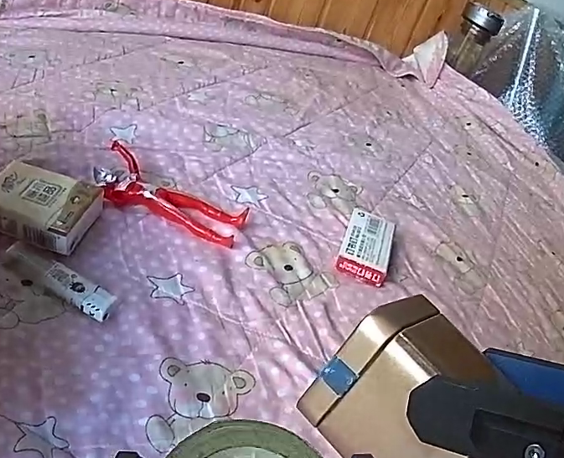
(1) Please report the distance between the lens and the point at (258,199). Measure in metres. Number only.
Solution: 0.419
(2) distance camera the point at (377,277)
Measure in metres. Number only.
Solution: 0.375
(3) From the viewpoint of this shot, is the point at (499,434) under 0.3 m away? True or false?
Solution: True
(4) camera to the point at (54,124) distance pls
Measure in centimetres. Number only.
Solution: 42.3
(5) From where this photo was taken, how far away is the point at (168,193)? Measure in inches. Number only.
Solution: 14.6
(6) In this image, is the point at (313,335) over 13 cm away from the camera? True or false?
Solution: True
